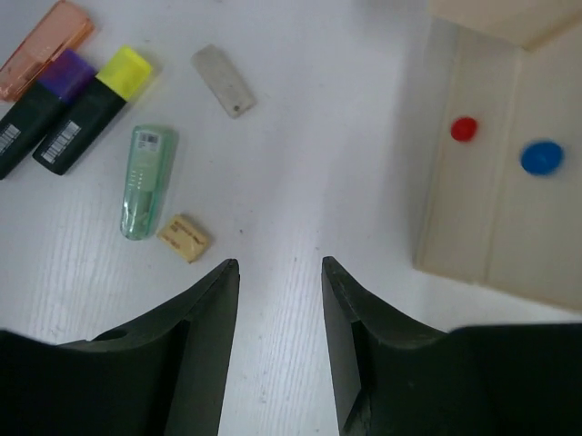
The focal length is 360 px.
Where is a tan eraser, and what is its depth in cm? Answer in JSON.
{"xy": [185, 238], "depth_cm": 26.5}
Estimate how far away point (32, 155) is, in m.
0.25
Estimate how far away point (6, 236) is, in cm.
25.5
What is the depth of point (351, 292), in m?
0.10
